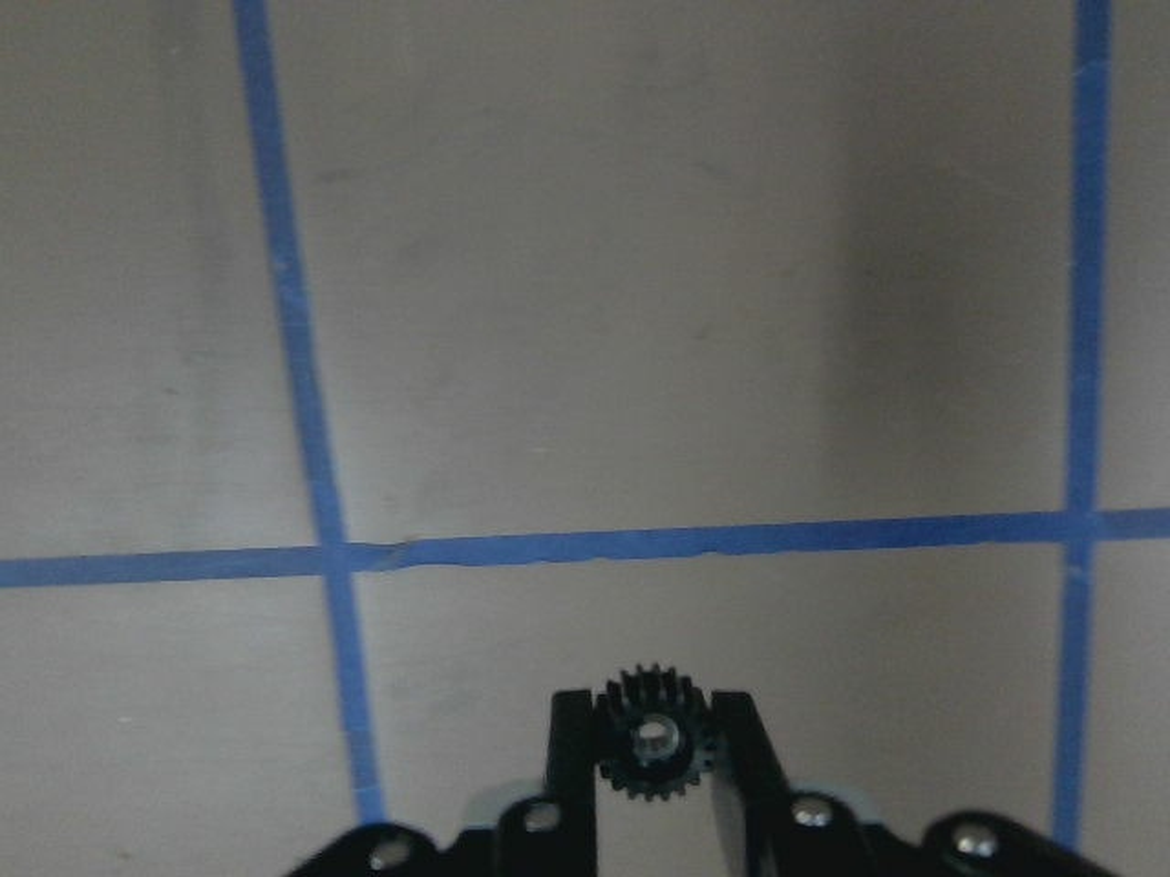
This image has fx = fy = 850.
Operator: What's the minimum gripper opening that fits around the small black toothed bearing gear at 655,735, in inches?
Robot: 0.7 inches or so.
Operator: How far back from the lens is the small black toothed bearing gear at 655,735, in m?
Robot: Its depth is about 0.142 meters.
